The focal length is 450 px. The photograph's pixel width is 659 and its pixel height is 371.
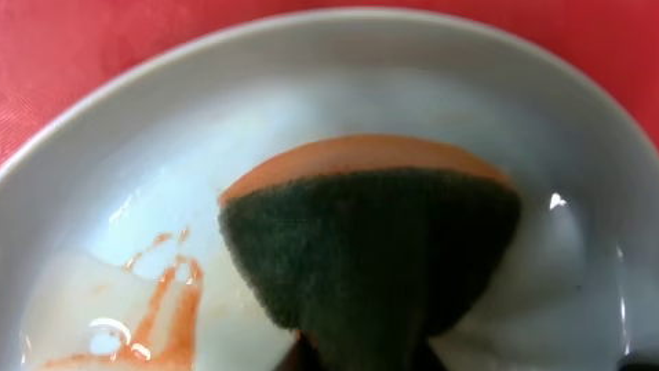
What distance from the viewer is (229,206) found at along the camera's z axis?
9.7 cm

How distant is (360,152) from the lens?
3.93 inches

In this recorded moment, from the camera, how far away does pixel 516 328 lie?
0.115 meters

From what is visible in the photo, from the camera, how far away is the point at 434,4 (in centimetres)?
10.6

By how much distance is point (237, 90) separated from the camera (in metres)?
0.095

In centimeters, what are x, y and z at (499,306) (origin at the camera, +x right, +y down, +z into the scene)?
(4.5, 3.2, 11.3)

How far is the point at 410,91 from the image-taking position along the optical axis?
10.1 cm

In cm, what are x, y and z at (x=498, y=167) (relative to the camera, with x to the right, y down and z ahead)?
(4.2, -0.4, 10.8)

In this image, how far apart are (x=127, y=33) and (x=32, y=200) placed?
0.038 m

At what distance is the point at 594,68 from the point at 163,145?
0.111 metres

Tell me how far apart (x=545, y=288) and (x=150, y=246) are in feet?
0.324

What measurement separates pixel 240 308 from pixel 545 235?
0.258ft

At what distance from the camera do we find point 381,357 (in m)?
0.085

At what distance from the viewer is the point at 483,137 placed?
106 mm

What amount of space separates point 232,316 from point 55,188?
0.044 meters

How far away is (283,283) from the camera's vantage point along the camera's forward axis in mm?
94

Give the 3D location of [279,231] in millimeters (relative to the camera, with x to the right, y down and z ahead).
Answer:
(-10, 10, 96)

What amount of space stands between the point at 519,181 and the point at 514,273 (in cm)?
2.4
